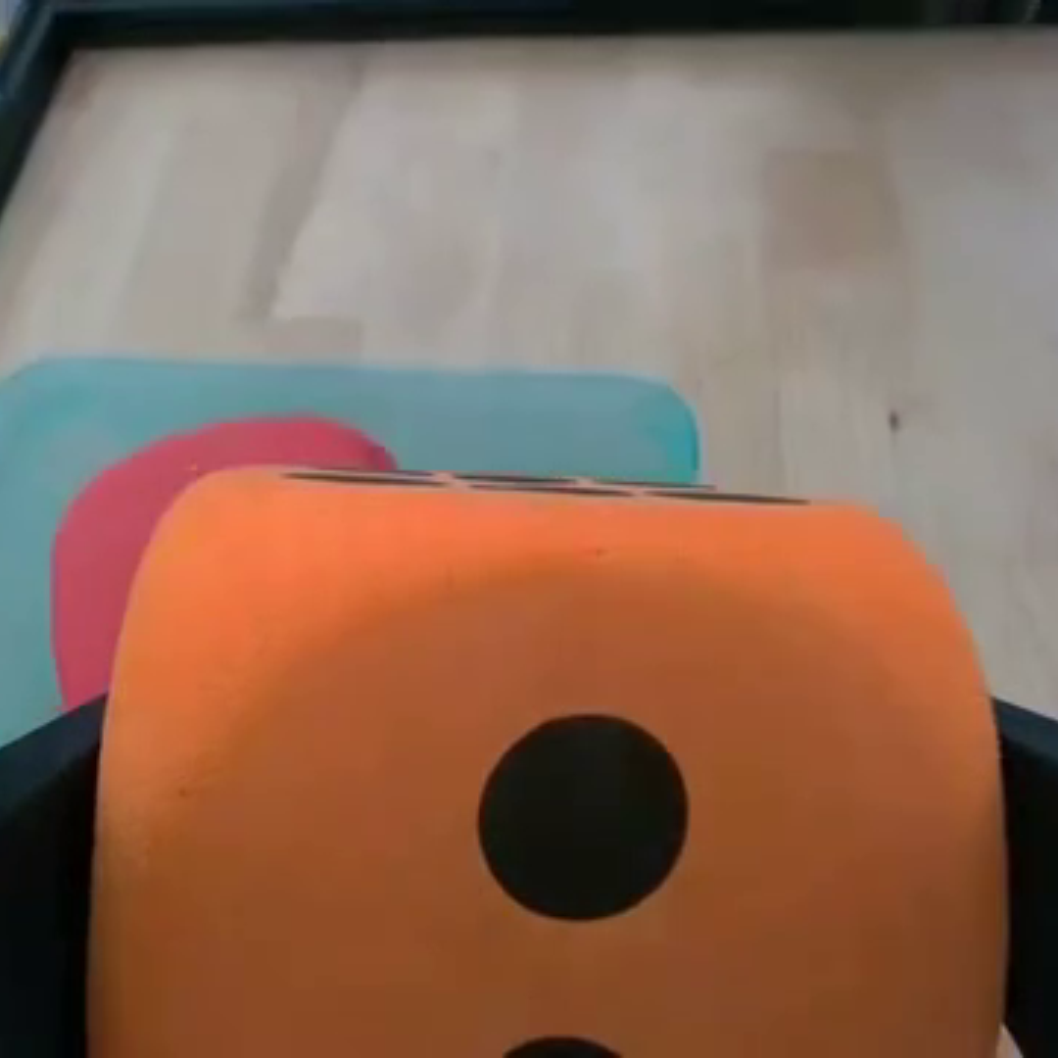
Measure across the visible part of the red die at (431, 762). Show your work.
True span ≈ 7.2 cm
Edges: (101, 762), (1000, 762)
Span in the image = 1000 - 101 = 899 px
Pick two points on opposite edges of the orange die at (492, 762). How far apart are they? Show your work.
True span ≈ 7.2 cm
Edges: (101, 762), (1000, 762)
Span in the image = 1000 - 101 = 899 px
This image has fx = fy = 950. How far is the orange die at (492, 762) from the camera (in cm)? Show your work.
Depth = focal length · true span / span in the image = 950 · 7.2 / 899 = 7.6 cm
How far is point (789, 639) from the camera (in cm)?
7.5
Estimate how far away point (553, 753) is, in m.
0.073
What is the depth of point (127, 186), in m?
0.364
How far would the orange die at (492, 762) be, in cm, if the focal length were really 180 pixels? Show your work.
Depth = focal length · true span / span in the image = 180 · 7.2 / 899 = 1.4 cm
